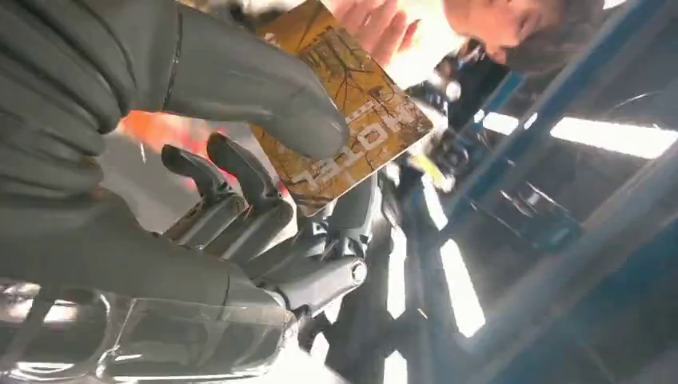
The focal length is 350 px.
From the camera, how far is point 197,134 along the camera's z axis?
51.4cm

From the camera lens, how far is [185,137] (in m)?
0.513

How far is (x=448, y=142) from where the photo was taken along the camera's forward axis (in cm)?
205.0
